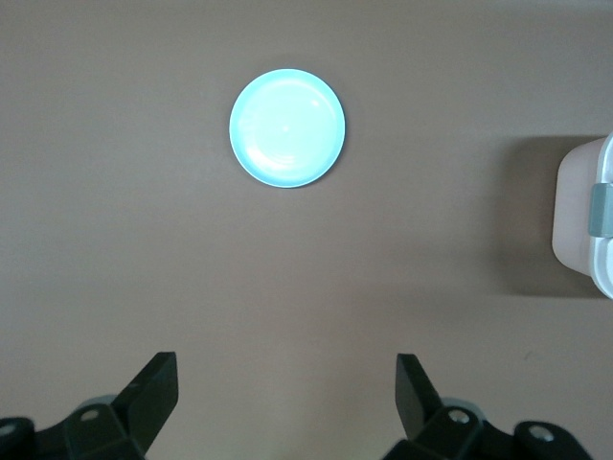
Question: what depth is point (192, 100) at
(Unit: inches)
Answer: 24 in

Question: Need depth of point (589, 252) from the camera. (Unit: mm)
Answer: 463 mm

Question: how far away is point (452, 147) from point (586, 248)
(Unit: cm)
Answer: 23 cm

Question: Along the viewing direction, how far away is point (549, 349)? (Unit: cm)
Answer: 61 cm

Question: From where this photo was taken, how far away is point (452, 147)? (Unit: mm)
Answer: 592 mm

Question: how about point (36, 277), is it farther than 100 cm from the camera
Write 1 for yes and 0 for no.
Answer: 0

